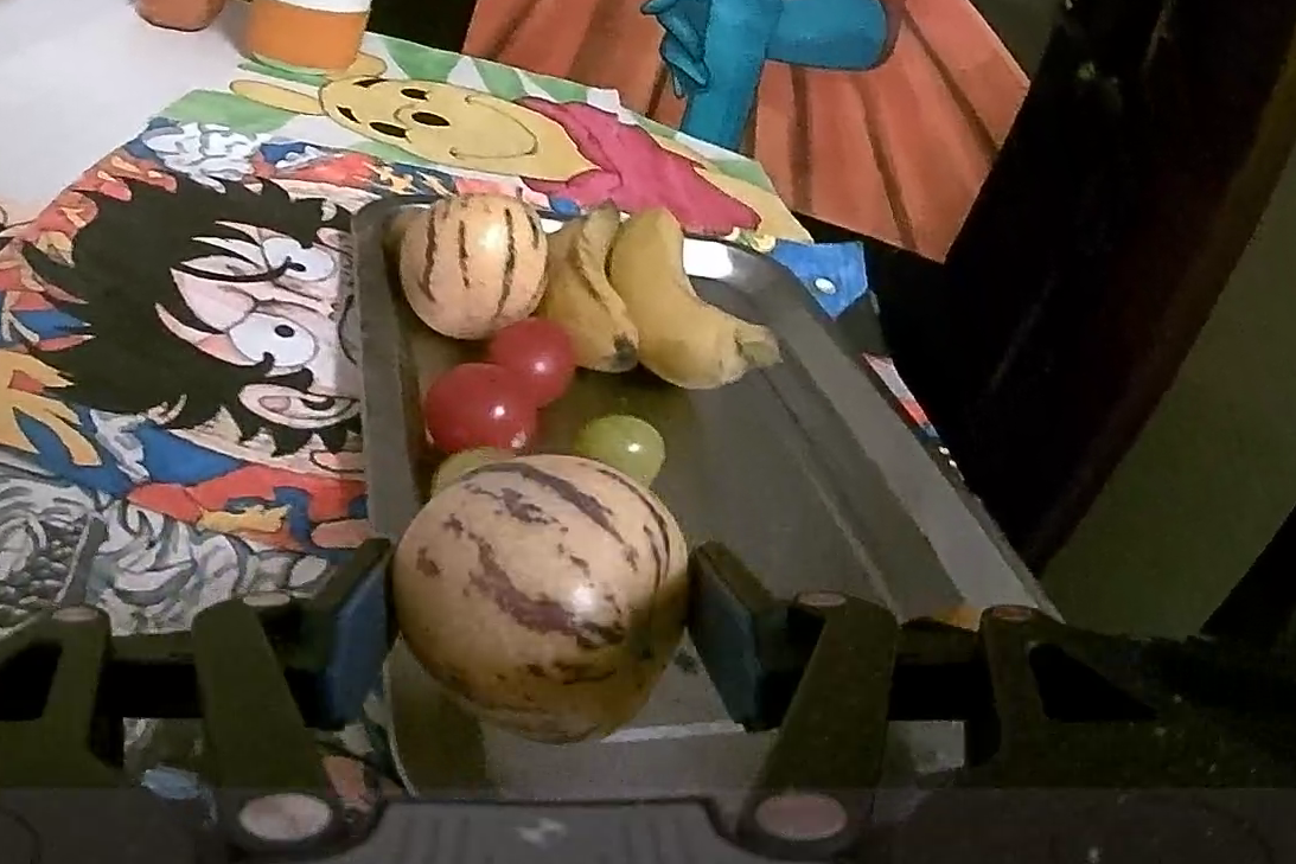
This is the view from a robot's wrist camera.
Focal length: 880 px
[request] How wide is the tan striped melon-like fruit at (537, 583), so I know how far to open the claw?
[reply] Something like 48 mm.
[request] From this vantage point, how far off is the tan striped melon-like fruit at (537, 583)?
[reply] That's 130 mm.
[request] What's the depth to the tray at (795, 466)?
[reply] Looks like 292 mm.
